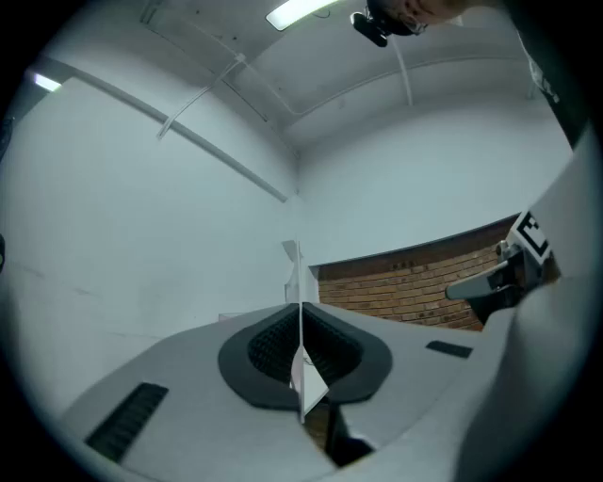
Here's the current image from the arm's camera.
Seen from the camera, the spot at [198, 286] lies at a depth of 25.2 inches.
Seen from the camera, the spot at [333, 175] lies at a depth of 55.7 inches.
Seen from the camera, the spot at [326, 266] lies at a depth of 52.8 inches.
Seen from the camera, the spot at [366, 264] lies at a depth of 44.5 inches.
